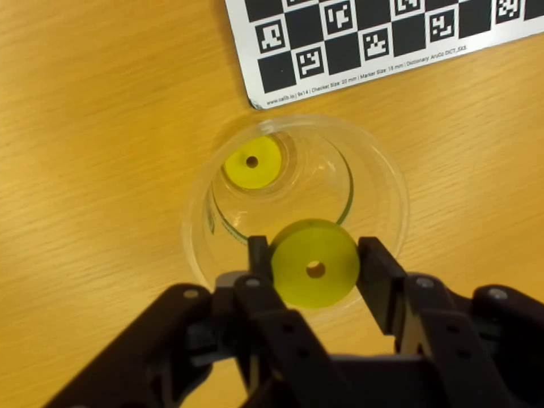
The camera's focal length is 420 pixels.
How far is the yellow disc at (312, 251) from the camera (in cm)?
17.3
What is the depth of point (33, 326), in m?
0.30
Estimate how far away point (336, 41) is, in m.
0.24
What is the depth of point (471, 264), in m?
0.32
